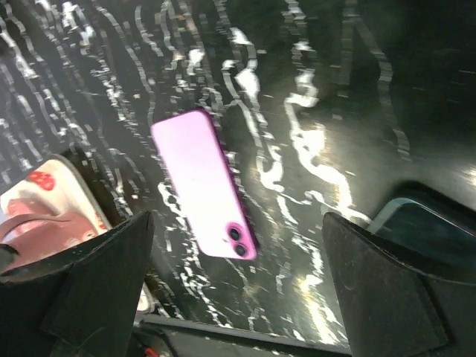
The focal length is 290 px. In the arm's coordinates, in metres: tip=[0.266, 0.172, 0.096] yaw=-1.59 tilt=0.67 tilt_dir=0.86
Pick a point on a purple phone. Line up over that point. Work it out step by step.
Purple phone: at (187, 143)
Spot straight below the gripper: (299, 163)
Offset right in the image: about -0.099 m
Offset up in the image: about 0.002 m
Image right, in the arm's axes = (cos(yaw), sin(yaw)) = (cos(-1.59), sin(-1.59)) = (-0.019, -1.000)
Image up, in the arm's axes = (-sin(yaw), cos(yaw)) = (1.000, -0.019)
Move = offset right * image right + offset up * image up = -0.099 * (-0.019, -1.000) + 0.002 * (1.000, -0.019) = (0.004, 0.099) m
Target = tip + move = (0.266, 0.172) + (0.004, 0.099) = (0.270, 0.271) m
Length of the move = sqrt(0.004^2 + 0.099^2) = 0.099 m
Lined up to begin with (within 0.02 m)? 0.099 >= 0.02, so no
